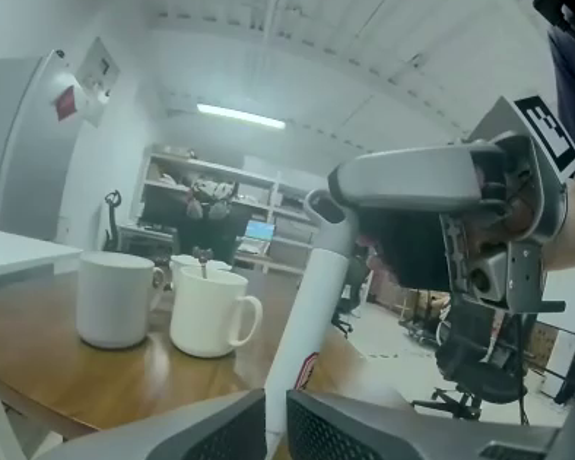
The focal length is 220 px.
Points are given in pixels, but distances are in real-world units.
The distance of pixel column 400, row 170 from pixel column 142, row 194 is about 3.7 metres.
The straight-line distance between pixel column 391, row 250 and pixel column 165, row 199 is 3.5 metres.
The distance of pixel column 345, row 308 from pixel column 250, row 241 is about 1.6 metres.
